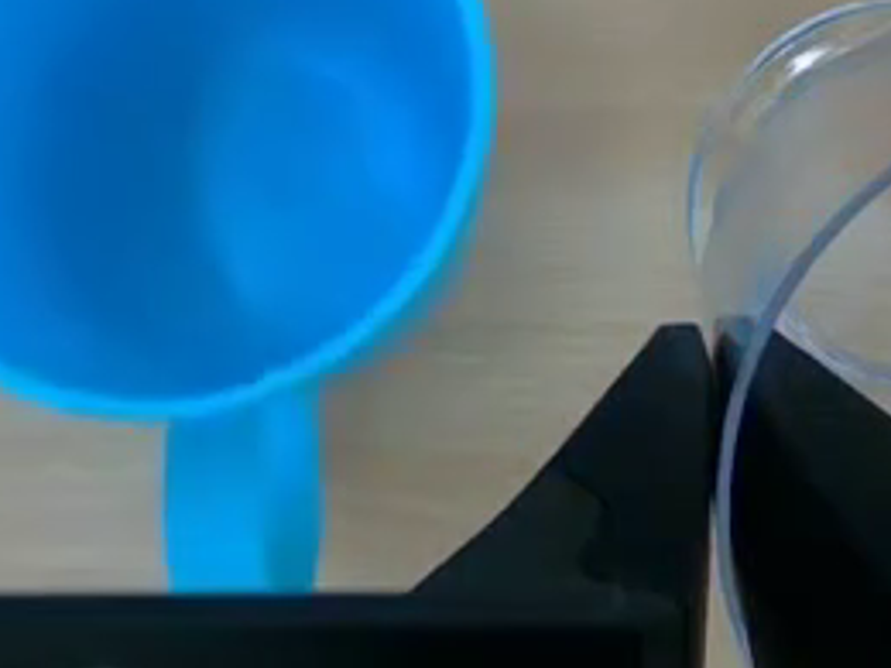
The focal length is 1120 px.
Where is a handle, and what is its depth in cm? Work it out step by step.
Pixel: (245, 488)
Edge pixels: (166, 493), (320, 493)
Apparent size = 320 - 166 = 154 px
True size: about 2.2 cm
Depth = focal length * true size / apparent size = 1120 * 2.2 / 154 = 16.0 cm
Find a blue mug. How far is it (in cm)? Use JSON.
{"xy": [155, 80], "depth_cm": 22.3}
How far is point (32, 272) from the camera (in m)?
0.176
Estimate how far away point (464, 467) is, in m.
0.235
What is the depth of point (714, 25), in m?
0.271
